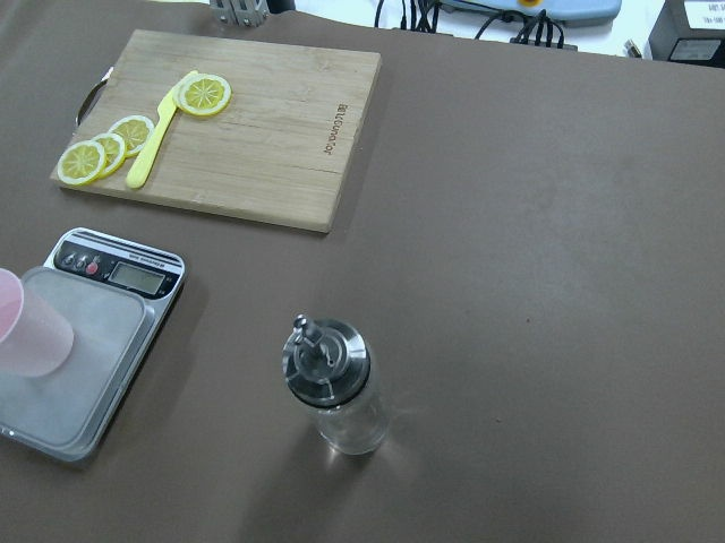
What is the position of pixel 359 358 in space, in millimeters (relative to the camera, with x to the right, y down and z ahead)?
(-2, 51, 303)

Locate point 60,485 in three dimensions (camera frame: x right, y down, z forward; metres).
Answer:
(-0.260, 0.186, 0.447)

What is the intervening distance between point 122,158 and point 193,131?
81 mm

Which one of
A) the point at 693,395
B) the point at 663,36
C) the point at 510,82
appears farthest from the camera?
the point at 663,36

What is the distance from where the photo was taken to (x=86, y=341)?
0.47m

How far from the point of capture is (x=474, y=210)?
525 mm

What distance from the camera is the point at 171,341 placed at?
0.50m

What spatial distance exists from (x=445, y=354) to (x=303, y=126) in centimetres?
29.3

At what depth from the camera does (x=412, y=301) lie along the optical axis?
19.27 inches

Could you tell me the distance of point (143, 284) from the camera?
0.50 meters

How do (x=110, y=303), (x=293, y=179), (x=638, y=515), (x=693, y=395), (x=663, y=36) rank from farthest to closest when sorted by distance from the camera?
(x=663, y=36) > (x=293, y=179) > (x=110, y=303) > (x=693, y=395) > (x=638, y=515)

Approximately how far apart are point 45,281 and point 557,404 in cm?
48.3

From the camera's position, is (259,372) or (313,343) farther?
(259,372)

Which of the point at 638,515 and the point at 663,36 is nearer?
the point at 638,515

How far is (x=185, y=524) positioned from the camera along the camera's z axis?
42.4 centimetres

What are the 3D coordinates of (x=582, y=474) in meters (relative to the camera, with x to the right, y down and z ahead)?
(0.172, 0.161, 0.411)

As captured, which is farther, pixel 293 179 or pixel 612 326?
pixel 293 179

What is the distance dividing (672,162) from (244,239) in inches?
17.31

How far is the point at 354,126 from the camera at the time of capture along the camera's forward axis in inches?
22.29

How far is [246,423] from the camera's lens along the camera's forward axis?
1.493ft

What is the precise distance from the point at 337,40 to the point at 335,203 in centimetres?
24.3

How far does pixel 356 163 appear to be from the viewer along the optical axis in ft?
1.85

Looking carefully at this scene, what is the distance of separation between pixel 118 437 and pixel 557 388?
38.3 centimetres
